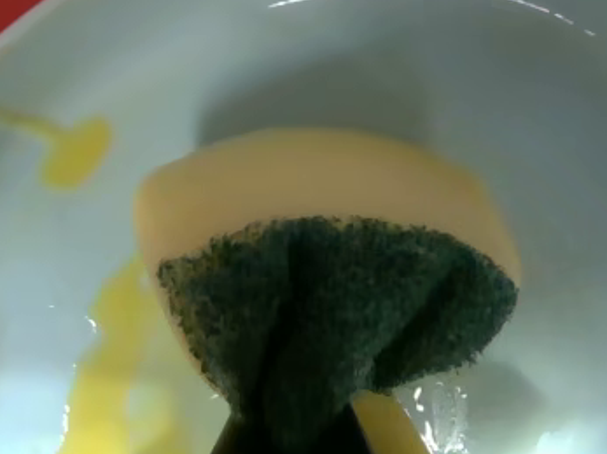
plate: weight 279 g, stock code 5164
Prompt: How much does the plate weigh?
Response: The plate weighs 279 g.

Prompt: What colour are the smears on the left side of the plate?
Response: Yellow

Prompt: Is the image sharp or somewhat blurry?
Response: The image is somewhat blurry, with soft edges and little fine detail.

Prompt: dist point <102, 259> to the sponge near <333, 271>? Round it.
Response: 0.04 metres

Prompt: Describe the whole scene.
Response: A two-tone sponge is being held, squeezed at the bottom of the view, over a pale, shiny plate. Yellow smears of liquid or sauce mark the left side of the plate. A bit of red shows in the top left corner.

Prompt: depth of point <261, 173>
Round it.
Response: 0.09 metres

